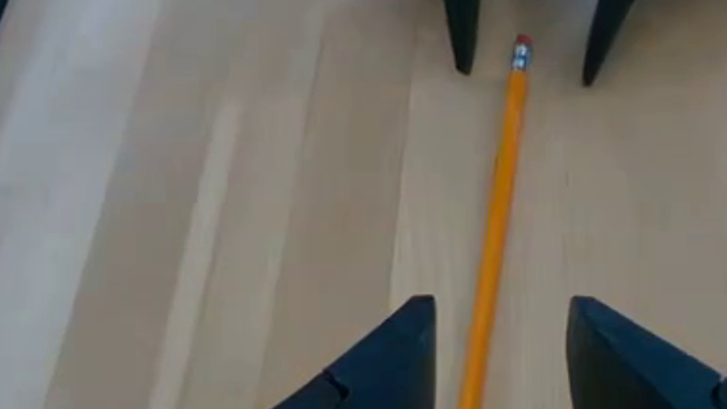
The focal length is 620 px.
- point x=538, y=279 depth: 23.2 centimeters.
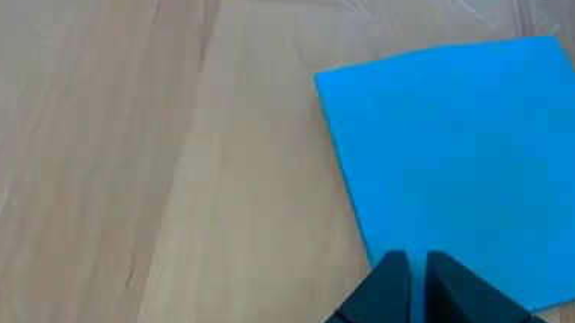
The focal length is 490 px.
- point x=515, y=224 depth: 9.8 centimeters.
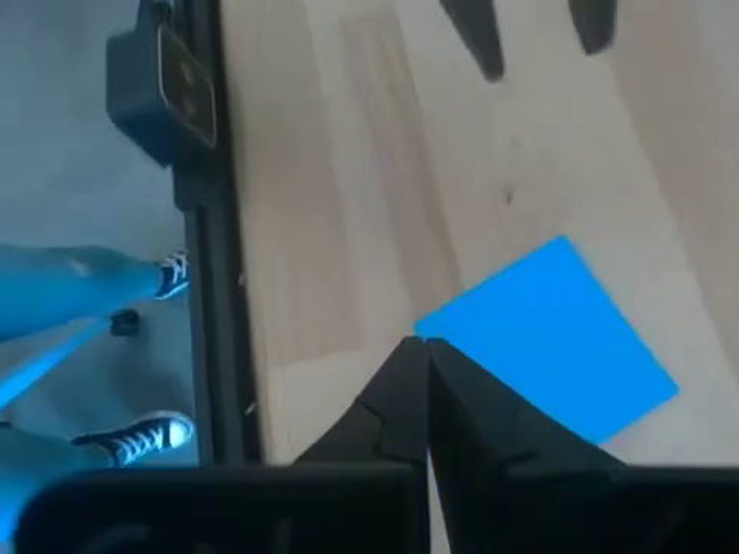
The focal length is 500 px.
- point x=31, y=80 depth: 134.1 centimeters.
